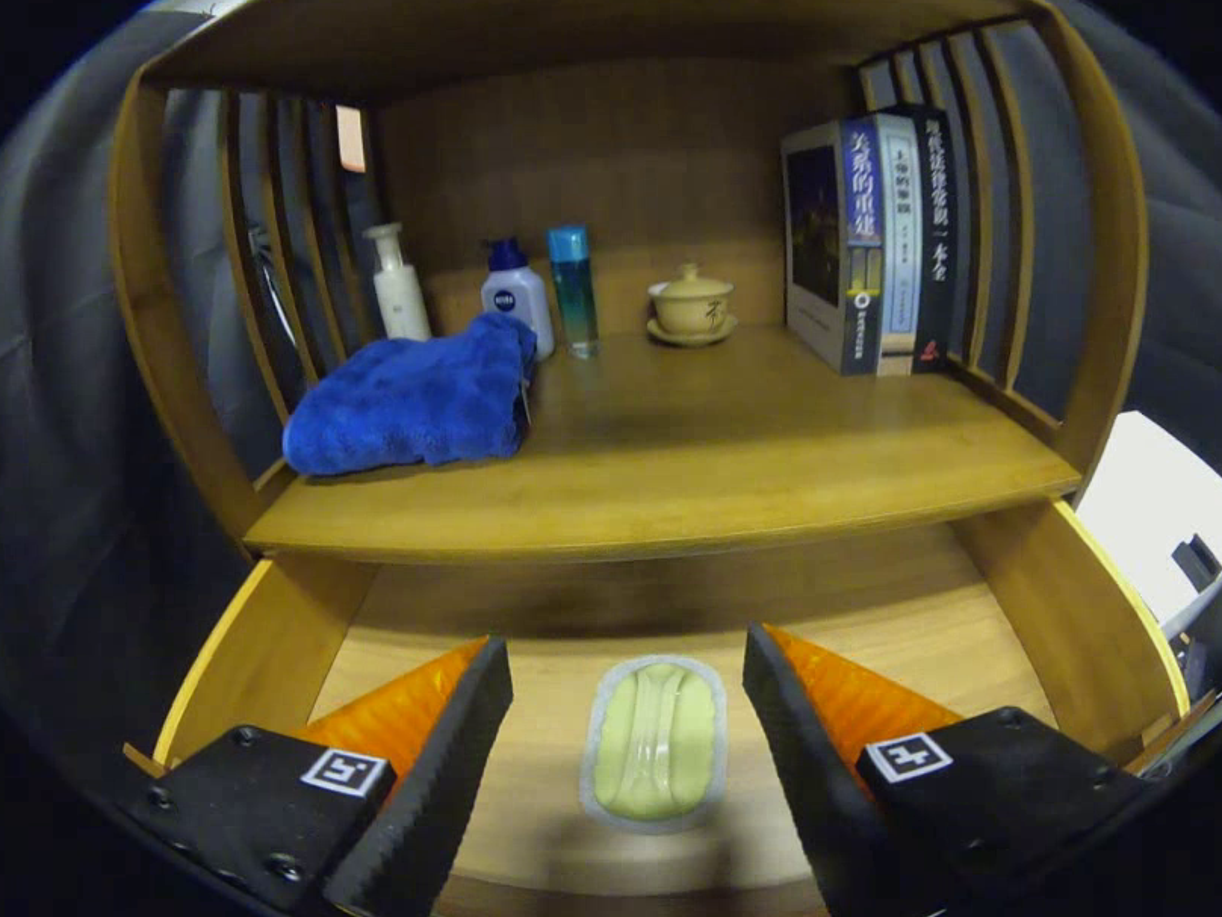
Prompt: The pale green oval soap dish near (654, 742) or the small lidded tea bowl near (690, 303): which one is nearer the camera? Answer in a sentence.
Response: Of the pale green oval soap dish near (654, 742) and the small lidded tea bowl near (690, 303), the one in front from the camera's view is the pale green oval soap dish.

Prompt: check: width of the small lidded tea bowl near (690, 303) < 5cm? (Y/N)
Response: N.

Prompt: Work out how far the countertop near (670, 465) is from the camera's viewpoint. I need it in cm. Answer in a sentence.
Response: The countertop near (670, 465) sits 28.5cm from the camera.

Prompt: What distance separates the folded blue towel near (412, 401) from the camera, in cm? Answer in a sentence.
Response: The folded blue towel near (412, 401) sits 28.1cm from the camera.

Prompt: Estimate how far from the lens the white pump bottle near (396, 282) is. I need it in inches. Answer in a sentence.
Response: The white pump bottle near (396, 282) sits 16.3in from the camera.

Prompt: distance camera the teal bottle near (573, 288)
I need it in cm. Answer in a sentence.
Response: In this image, the depth of the teal bottle near (573, 288) is roughly 43.6cm.

